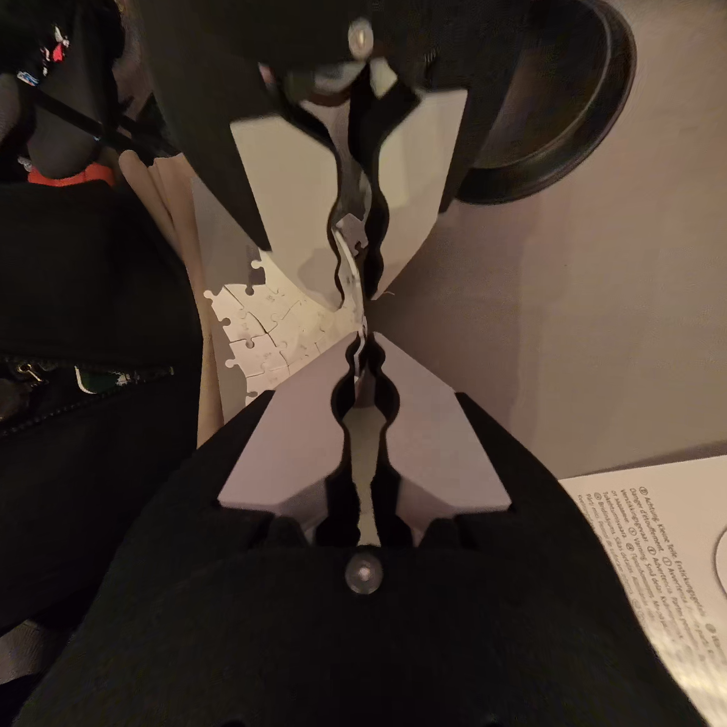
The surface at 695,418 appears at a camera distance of 4.6 in.
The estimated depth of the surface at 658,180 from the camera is 4.8 in.
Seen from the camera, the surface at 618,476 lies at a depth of 5.0 in.
